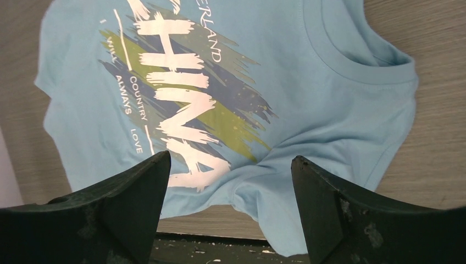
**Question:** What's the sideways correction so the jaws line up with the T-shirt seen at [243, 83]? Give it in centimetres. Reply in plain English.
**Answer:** The left/right gap between the gripper fingers and the T-shirt seen at [243, 83] measures 1.5 centimetres right.

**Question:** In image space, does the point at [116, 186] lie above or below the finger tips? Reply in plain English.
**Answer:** In the 2D image, the point at [116, 186] is below the finger tips.

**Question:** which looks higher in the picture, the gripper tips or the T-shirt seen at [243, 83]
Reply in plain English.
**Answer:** In the picture, the T-shirt seen at [243, 83] appears higher than the gripper tips.

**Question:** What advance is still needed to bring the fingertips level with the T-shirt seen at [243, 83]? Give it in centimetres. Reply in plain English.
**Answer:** The along-axis distance from the fingertips to the T-shirt seen at [243, 83] works out to 16.7 centimetres.

